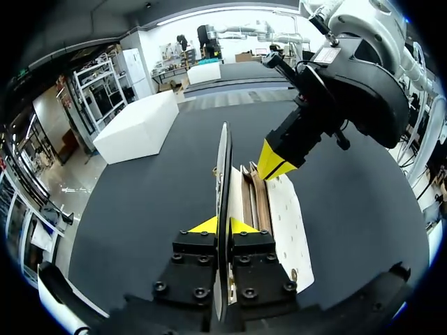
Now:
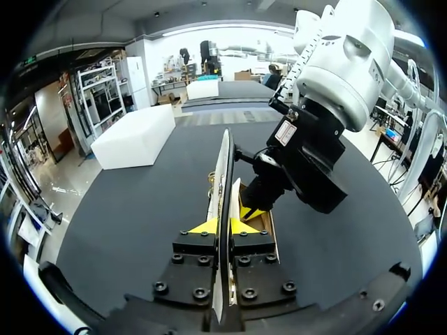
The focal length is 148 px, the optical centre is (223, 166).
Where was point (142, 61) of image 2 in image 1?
[139, 53]
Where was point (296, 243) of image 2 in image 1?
[311, 228]
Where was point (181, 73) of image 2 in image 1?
[180, 60]
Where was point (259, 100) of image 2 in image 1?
[263, 80]
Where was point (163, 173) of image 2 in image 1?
[170, 161]
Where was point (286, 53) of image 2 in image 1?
[287, 32]
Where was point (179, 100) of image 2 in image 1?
[180, 86]
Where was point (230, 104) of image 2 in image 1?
[234, 85]
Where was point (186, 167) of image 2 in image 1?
[193, 152]
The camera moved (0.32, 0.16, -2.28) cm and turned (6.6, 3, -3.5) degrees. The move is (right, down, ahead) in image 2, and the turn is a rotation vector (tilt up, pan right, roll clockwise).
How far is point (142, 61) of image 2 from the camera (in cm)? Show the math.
Same point in image 1: (139, 53)
Lens distortion: too large to triangulate
Estimated depth ~ 381.4 cm
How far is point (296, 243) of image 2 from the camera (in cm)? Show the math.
Same point in image 1: (311, 228)
Lens distortion: too large to triangulate
Estimated depth ~ 27.5 cm
